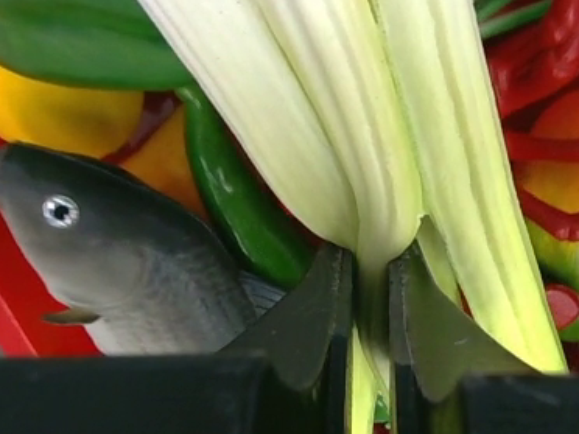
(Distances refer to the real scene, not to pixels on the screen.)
The point at 400,25 from the point at 352,198, distance? Reply in plain English. Answer: Straight-line distance, the point at 400,25 to the point at 352,198: 3.6 centimetres.
How far back from the lens is the point at 400,25? Answer in a sentence. Answer: The point at 400,25 has a depth from the camera of 11.5 centimetres.
If I drew a straight line from the point at 7,416 to the point at 450,178, how long would it be? Answer in a sentence. Answer: A straight line from the point at 7,416 to the point at 450,178 would be 10.5 centimetres long.
Which is farther out, the point at 224,133 or the point at 450,178? Answer in a sentence. Answer: Comparing the point at 450,178 and the point at 224,133, the more distant object is the point at 224,133.
Please tell me the depth of the point at 7,416 as seen from the camera. Answer in a sentence. Answer: The point at 7,416 lies at roughly 3.5 centimetres from the camera.
